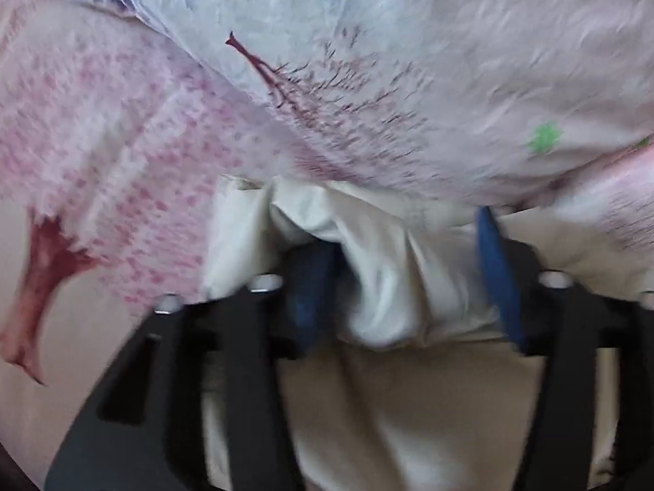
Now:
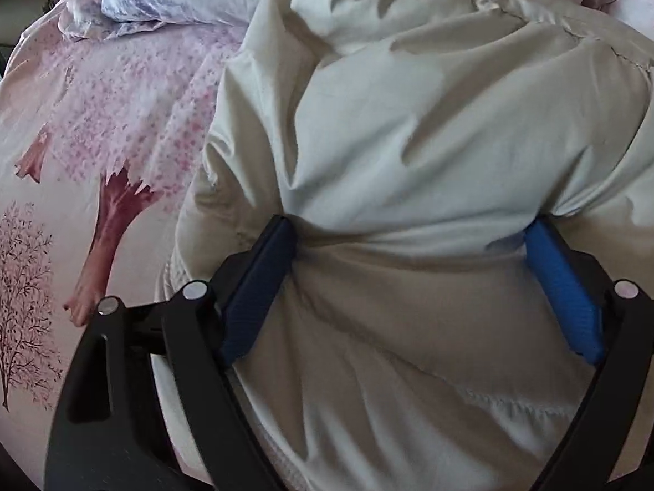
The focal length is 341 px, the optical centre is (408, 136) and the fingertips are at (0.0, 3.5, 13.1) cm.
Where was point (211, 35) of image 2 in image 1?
[184, 63]
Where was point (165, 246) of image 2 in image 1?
[101, 317]
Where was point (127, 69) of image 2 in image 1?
[79, 60]
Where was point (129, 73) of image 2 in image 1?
[80, 70]
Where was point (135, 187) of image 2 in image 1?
[69, 242]
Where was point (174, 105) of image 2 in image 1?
[123, 151]
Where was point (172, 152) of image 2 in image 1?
[113, 216]
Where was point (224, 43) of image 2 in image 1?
[195, 85]
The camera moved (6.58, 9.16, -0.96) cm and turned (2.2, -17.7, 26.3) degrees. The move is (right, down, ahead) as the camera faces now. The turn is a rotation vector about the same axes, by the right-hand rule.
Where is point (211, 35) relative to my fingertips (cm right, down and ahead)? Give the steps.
Match in image 1: (184, 63)
Lens distortion: too large to triangulate
Depth by eye ~ 21.7 cm
Right of the camera ~ -14.8 cm
Down from the camera ~ -7.6 cm
From the fingertips = (right, down, depth) - fingertips = (-14.8, -7.6, 21.7) - (0.0, 3.5, 13.1) = (-14.8, -11.1, 8.6) cm
Is that point where the fingertips would close? no
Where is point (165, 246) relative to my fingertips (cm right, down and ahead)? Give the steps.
Match in image 1: (101, 317)
Lens distortion: too large to triangulate
Depth by eye ~ 13.7 cm
Right of the camera ~ -12.6 cm
Down from the camera ~ 5.7 cm
From the fingertips = (right, down, depth) - fingertips = (-12.6, 5.7, 13.7) - (0.0, 3.5, 13.1) = (-12.6, 2.2, 0.6) cm
Is that point where the fingertips would close? no
